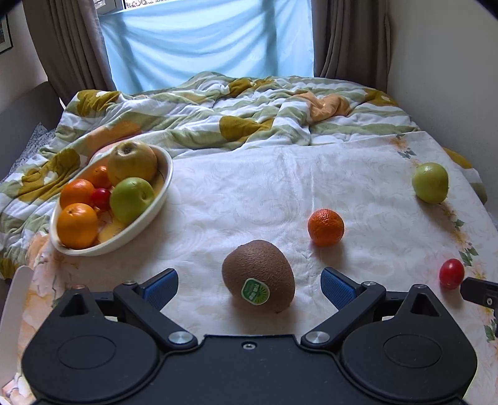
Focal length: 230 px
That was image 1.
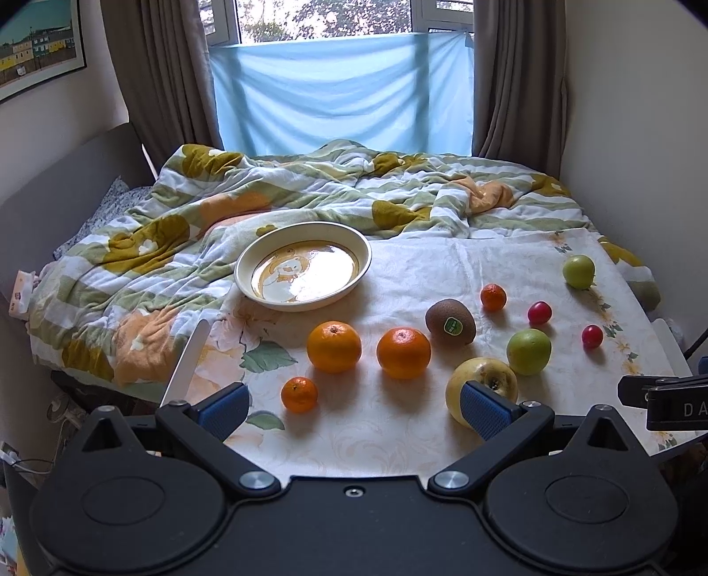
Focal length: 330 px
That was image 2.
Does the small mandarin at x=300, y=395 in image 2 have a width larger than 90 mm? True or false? False.
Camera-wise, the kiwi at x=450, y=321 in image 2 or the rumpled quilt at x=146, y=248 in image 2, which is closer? That's the kiwi.
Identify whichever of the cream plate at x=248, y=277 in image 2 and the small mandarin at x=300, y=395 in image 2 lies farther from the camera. Farther: the cream plate
